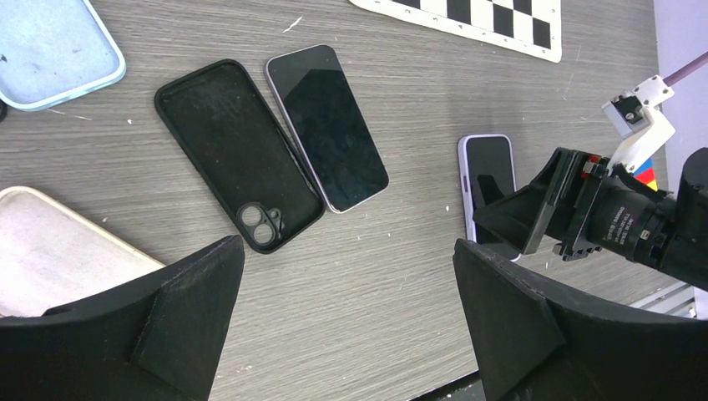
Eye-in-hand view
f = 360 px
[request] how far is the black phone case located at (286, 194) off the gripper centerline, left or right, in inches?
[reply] 2.1 in to the left.
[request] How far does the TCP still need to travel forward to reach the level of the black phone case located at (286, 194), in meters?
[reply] 0.123 m.
